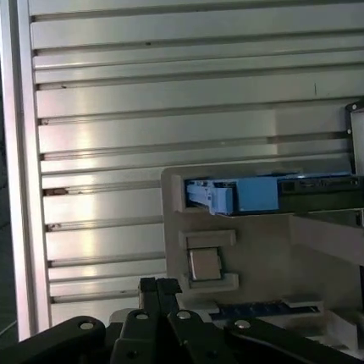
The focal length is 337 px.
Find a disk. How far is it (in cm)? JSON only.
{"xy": [281, 194], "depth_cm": 22.4}
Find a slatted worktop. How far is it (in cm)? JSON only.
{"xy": [188, 52], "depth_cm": 38.7}
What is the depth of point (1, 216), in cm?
120.0
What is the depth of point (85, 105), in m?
0.38
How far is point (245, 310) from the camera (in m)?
0.35
